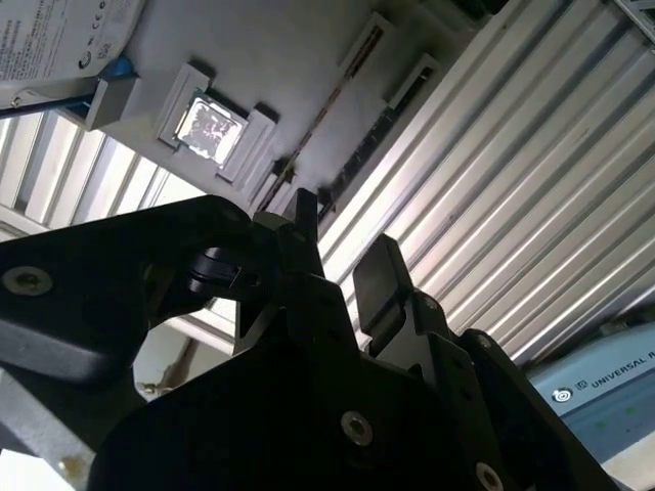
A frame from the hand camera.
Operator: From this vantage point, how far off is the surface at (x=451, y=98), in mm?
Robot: About 264 millimeters.
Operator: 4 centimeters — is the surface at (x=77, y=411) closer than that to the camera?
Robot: No.
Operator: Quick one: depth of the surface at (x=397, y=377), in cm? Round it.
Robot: About 8 centimeters.
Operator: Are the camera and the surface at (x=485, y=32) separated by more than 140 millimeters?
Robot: Yes.
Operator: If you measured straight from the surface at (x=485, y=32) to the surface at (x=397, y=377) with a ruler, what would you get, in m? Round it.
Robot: About 0.24 meters.
